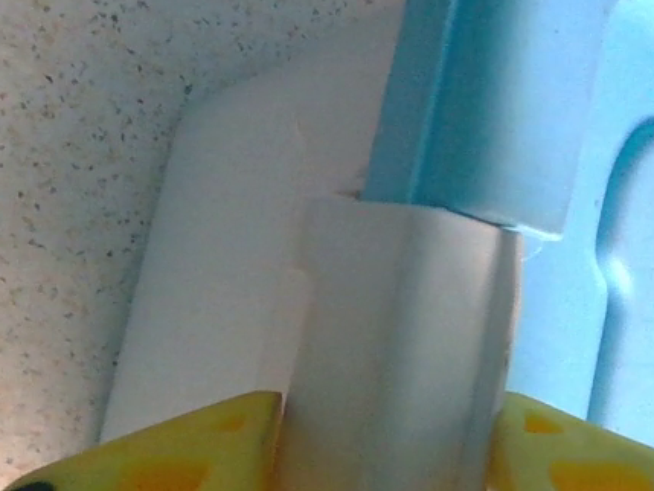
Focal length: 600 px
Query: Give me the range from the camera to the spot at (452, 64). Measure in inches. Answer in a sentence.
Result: The spot at (452, 64) appears at a camera distance of 3.2 inches.
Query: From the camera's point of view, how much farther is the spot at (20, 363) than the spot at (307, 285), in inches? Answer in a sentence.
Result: The spot at (20, 363) is farther from the camera than the spot at (307, 285) by 5.0 inches.
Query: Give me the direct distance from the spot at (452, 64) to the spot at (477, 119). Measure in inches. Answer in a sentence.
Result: The real-world distance between the spot at (452, 64) and the spot at (477, 119) is approximately 0.4 inches.
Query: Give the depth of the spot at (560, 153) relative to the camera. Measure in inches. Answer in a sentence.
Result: The estimated depth of the spot at (560, 153) from the camera is 3.4 inches.
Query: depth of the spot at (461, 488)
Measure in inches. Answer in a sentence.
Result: Looking through the camera, the spot at (461, 488) is about 3.2 inches away.
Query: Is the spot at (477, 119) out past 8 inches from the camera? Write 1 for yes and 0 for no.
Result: 0
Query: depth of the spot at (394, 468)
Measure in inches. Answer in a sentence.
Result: The camera sees the spot at (394, 468) at a depth of 3.0 inches.
